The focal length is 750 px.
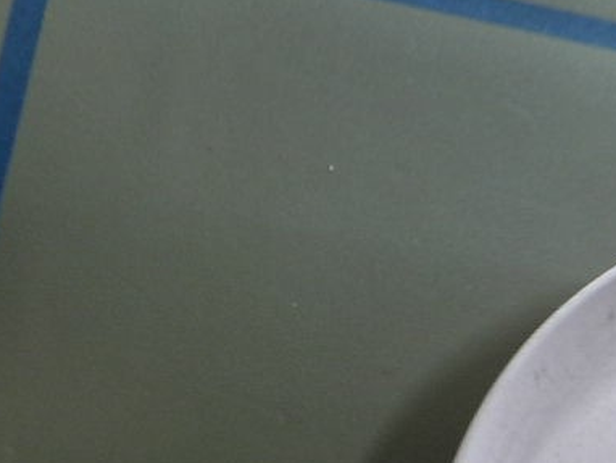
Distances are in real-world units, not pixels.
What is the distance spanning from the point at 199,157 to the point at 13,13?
0.232 ft

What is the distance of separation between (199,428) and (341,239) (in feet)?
0.233

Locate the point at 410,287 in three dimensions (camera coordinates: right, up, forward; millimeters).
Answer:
(32, -18, 232)

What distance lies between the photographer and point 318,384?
227 mm

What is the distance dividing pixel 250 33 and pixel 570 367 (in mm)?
140

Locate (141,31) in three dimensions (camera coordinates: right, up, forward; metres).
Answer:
(-0.051, 0.062, 0.235)

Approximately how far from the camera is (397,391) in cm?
22.8

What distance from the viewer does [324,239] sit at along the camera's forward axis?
23.2 centimetres

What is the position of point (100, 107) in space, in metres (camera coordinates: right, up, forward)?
(-0.063, 0.038, 0.231)

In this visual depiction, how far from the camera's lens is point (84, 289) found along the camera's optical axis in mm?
224

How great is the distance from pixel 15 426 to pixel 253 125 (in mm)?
114

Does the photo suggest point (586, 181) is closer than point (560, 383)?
No

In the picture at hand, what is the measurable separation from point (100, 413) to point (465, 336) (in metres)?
0.112

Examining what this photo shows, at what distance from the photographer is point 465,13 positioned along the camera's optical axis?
244 mm

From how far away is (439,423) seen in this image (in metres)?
0.228

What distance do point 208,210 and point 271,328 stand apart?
41mm

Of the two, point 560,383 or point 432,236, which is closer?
point 560,383

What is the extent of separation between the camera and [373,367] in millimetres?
228

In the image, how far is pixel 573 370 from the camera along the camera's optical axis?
21.4cm

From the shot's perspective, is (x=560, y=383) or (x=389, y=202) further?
(x=389, y=202)

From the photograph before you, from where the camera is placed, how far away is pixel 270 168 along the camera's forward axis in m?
0.233
